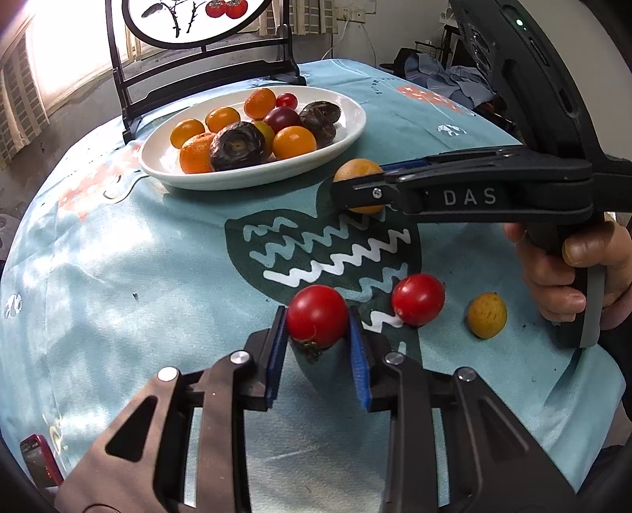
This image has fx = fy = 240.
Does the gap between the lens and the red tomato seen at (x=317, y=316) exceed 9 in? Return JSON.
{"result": false}
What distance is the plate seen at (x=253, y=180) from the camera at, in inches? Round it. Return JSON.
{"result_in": 7}
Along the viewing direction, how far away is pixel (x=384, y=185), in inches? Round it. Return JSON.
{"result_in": 5}
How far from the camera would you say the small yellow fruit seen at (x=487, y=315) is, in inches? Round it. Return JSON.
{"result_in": 4}
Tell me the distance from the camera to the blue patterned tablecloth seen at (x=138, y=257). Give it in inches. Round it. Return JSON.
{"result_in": 6}
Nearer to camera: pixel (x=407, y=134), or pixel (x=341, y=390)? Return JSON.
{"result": "pixel (x=341, y=390)"}
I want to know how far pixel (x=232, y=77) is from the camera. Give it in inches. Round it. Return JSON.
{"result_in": 15}
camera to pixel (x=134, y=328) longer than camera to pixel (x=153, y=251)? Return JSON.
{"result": false}
